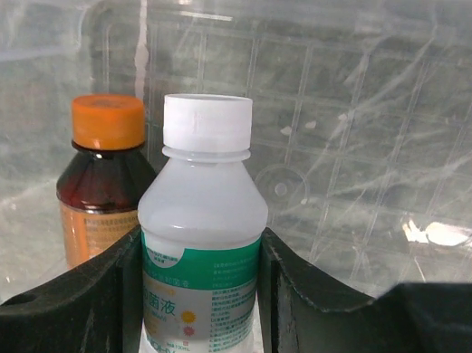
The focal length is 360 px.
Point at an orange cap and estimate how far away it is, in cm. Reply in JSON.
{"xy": [108, 119], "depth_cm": 13.7}
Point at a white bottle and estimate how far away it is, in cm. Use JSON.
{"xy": [203, 214], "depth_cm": 10.7}
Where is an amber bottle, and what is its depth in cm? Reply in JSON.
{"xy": [108, 176], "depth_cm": 14.5}
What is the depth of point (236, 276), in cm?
11.5
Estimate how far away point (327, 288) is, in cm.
8.0
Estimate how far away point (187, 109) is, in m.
0.106
